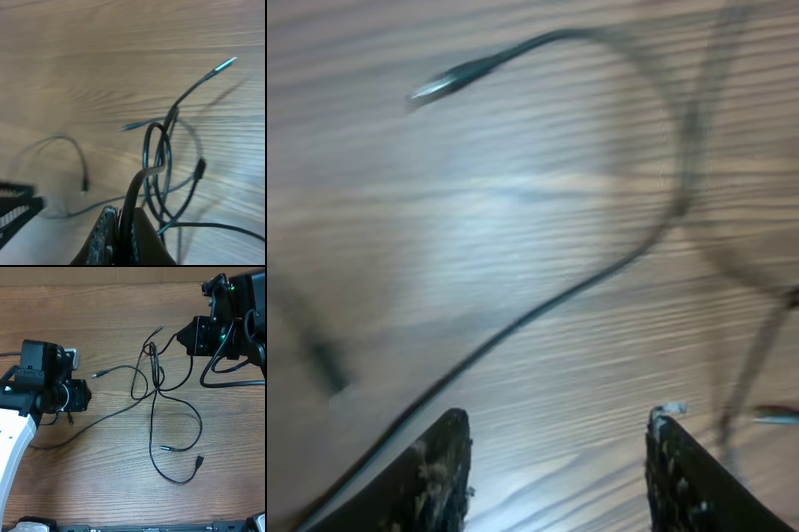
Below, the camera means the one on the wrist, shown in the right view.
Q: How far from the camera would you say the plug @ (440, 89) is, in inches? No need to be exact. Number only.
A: 10
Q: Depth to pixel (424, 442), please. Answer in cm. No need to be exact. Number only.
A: 8
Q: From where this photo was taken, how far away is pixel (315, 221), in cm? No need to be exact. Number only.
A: 24
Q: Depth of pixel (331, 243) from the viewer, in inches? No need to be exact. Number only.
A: 10
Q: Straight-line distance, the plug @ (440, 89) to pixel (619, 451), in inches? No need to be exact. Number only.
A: 9
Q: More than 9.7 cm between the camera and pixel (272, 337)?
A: Yes.
